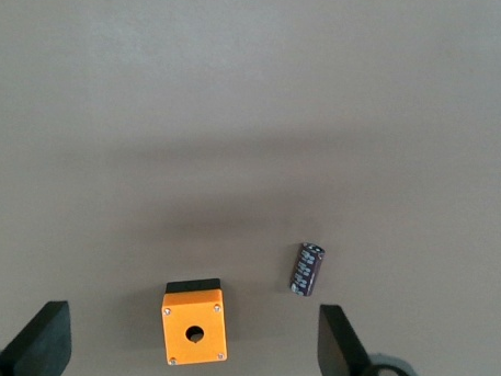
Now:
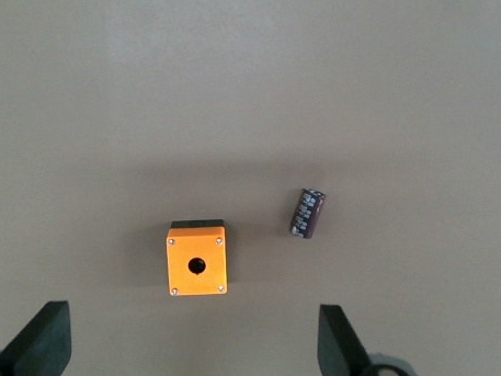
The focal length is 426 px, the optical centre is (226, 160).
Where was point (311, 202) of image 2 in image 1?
[310, 259]
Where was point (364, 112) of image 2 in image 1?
[361, 164]
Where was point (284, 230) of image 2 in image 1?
[283, 287]
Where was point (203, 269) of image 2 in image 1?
[201, 336]
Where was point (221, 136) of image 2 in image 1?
[215, 195]
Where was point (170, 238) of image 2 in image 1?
[166, 307]
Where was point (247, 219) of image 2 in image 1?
[244, 277]
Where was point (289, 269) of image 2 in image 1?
[290, 324]
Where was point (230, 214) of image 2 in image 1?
[227, 273]
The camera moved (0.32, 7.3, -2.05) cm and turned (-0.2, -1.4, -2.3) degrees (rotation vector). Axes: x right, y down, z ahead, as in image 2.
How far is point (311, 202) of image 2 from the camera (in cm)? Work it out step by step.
In image 1: (310, 259)
Lens distortion: small
Without the rotation = (310, 259) rotated by (0.2, 1.4, 2.3) degrees = (317, 261)
Parallax in y = 261 - 202 = 59 px
Pixels from centre = 261 - 160 = 101 px
Depth = (focal length · move down - pixels from centre · move ahead) / parallax = (426 · 7.3 - 101 · (-2.05)) / 59 = (3109.8 - (-207.05)) / 59 = 3316.85 / 59 = 56.2 cm
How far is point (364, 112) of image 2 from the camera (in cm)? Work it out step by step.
In image 1: (361, 164)
Lens distortion: small
Without the rotation = (361, 164) rotated by (0.2, 1.4, 2.3) degrees = (372, 168)
Parallax in y = 168 - 112 = 56 px
Pixels from centre = 168 - 160 = 8 px
Depth = (focal length · move down - pixels from centre · move ahead) / parallax = (426 · 7.3 - 8 · (-2.05)) / 56 = (3109.8 - (-16.4)) / 56 = 3126.2 / 56 = 55.8 cm
